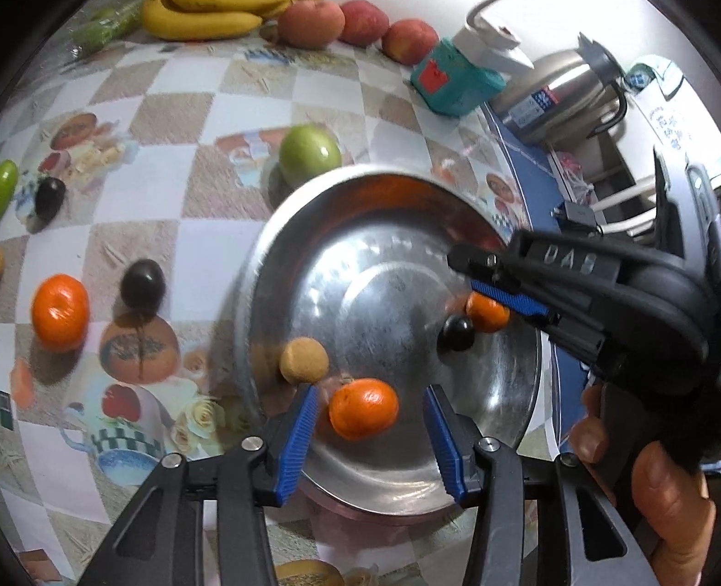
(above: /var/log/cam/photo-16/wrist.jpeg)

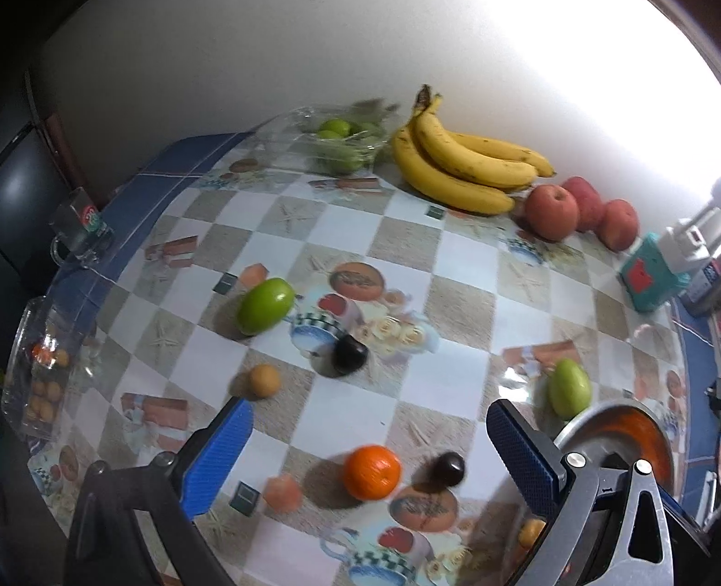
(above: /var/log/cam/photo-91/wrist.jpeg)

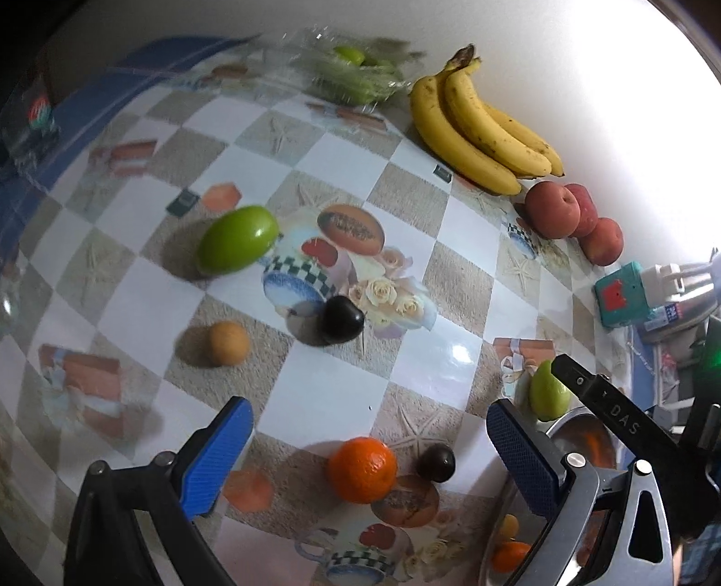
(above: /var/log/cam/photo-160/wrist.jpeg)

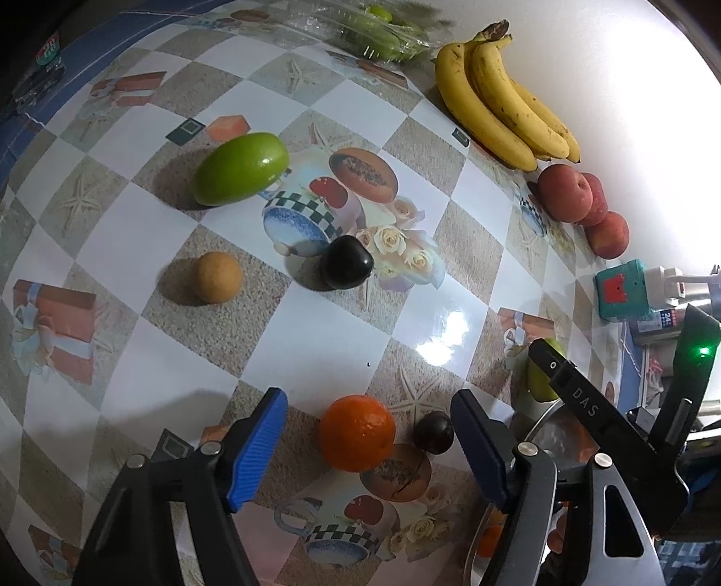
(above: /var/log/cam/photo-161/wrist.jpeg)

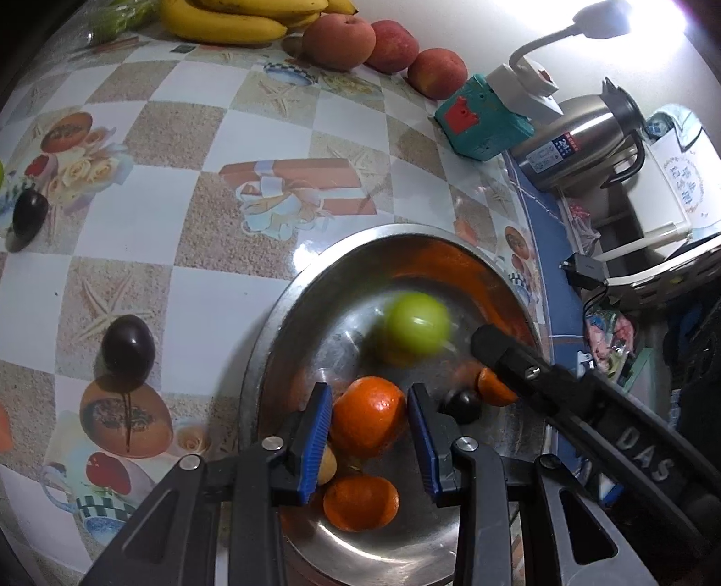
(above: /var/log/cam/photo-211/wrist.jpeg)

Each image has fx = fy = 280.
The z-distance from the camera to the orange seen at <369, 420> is 11 centimetres.
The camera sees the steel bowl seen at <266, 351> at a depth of 10 centimetres.
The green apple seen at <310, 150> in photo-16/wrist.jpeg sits 15 centimetres from the camera.
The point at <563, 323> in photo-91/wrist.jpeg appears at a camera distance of 24 centimetres.
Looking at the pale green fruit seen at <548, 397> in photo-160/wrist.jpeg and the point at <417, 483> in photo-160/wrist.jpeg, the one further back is the pale green fruit seen at <548, 397> in photo-160/wrist.jpeg.
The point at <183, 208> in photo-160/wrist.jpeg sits 18 centimetres from the camera.
